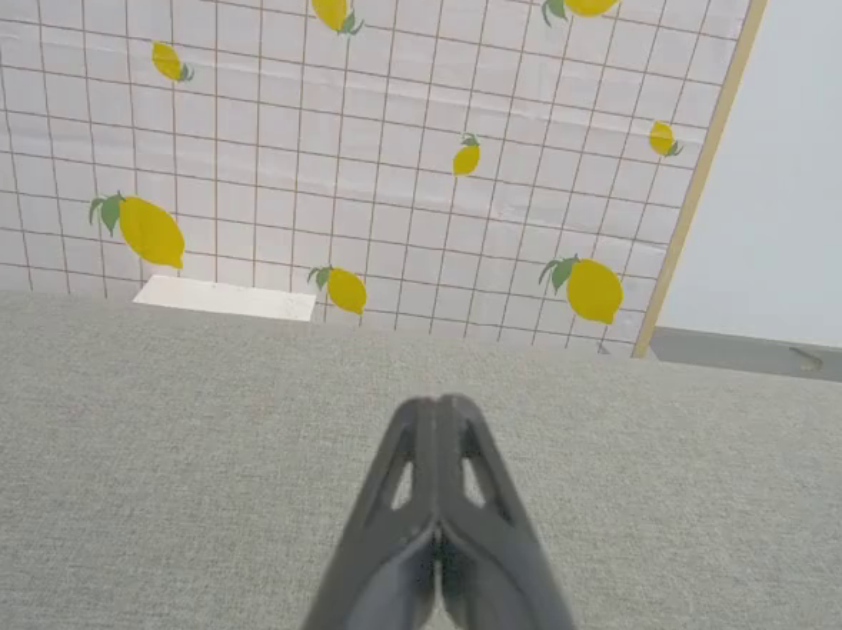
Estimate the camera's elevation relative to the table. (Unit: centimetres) 19.9
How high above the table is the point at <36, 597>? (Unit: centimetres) 0.0
